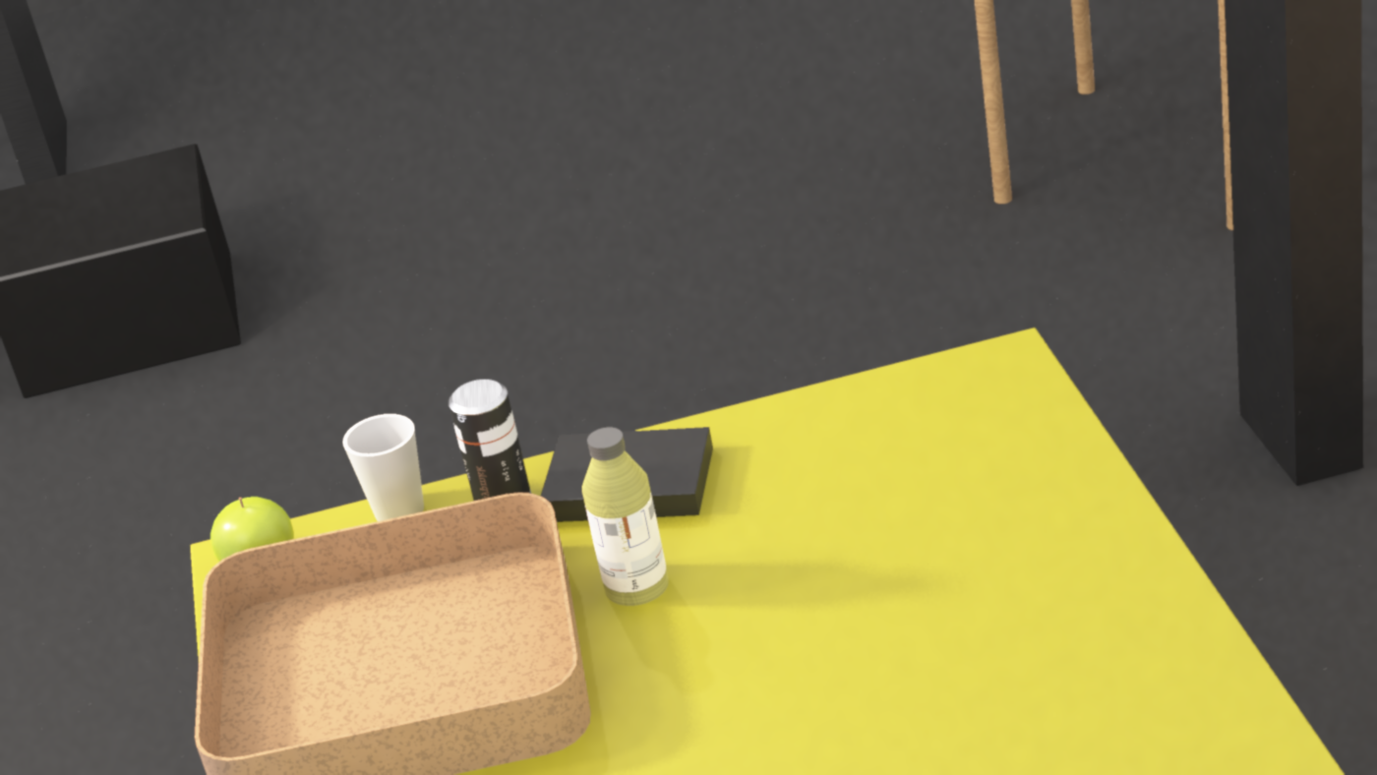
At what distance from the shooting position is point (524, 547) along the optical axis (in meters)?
2.15

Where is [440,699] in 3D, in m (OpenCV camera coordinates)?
(-0.207, 0.260, 1.987)

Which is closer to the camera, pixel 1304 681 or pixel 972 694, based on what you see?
pixel 972 694

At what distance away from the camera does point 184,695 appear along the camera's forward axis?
10.070 feet

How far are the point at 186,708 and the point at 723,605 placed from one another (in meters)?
1.23

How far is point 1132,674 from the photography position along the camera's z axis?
1.88 meters

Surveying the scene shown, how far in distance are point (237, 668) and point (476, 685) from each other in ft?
0.74

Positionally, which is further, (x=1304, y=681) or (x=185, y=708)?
(x=185, y=708)

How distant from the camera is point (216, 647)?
2.06 m

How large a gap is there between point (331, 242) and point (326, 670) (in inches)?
81.64

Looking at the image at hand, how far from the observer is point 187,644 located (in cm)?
315.9

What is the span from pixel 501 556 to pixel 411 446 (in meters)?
0.13

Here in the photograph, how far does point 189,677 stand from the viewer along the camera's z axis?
122.06 inches

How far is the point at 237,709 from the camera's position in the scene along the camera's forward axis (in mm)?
2019

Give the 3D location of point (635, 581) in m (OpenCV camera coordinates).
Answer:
(-0.045, 0.166, 2.043)

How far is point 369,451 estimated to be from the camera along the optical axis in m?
2.22

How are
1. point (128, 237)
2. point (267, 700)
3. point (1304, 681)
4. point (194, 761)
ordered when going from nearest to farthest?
point (267, 700) → point (1304, 681) → point (194, 761) → point (128, 237)
